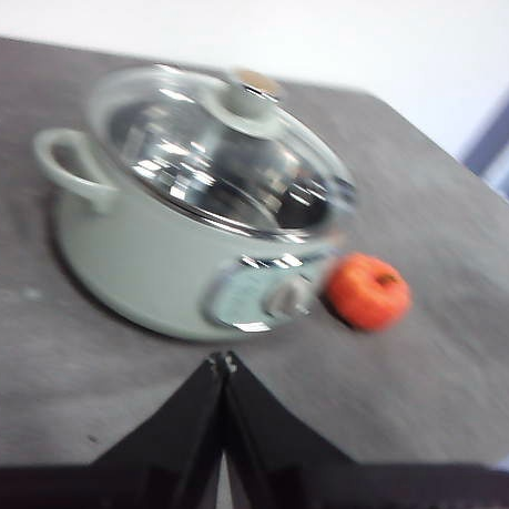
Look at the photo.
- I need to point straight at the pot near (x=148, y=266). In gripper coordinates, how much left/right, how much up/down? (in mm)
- 53 millimeters to the left, 55 millimeters down
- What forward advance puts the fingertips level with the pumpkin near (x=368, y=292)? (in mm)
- about 348 millimeters
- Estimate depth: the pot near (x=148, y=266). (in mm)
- about 361 millimeters
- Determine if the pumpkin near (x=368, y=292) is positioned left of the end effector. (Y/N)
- N
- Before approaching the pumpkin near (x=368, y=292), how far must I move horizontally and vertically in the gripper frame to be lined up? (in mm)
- 147 millimeters to the right, 128 millimeters down
